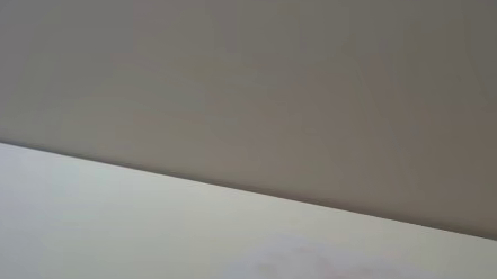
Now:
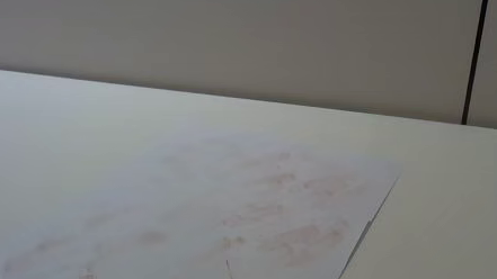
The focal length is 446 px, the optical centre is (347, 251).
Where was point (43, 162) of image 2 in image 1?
[153, 263]
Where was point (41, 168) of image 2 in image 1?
[152, 269]
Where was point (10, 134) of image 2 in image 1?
[123, 233]
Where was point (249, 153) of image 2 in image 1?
[336, 266]
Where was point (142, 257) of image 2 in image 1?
out of view
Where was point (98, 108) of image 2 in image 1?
[197, 211]
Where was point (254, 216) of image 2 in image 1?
out of view
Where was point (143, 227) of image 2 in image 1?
out of view
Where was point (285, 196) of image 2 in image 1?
out of view
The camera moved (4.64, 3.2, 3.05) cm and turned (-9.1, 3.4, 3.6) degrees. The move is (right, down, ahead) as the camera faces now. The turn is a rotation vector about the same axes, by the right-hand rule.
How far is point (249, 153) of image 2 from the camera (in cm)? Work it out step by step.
Match in image 1: (336, 266)
Lens distortion: small
With the camera's turn undone = (336, 266) rotated by (9.1, -3.4, -3.6) degrees = (308, 196)
Disparity in x = 308 − 249 = 59 px
Pixels from centre = 308 − 347 = -39 px
Depth = (focal length × move right − pixels from centre × move ahead) ÷ disparity = (446 × 4.64 − (-39) × 3.05) ÷ 59 = (2069.44 − (-118.95)) ÷ 59 = 2188.39 ÷ 59 = 37.1 cm
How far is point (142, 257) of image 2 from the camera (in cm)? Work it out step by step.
Match in image 1: out of view, so can't triangulate
Depth ≈ 27.0 cm
